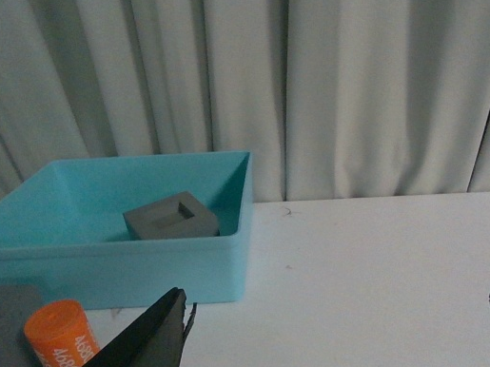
Could you tell me the side and height adjustment to line the gripper up with the orange plastic cylinder? Round it.
Answer: left 8 inches, then down 7 inches
In gripper-forward terms, how far away is the orange plastic cylinder from the tips? Round it.
Answer: around 6 inches
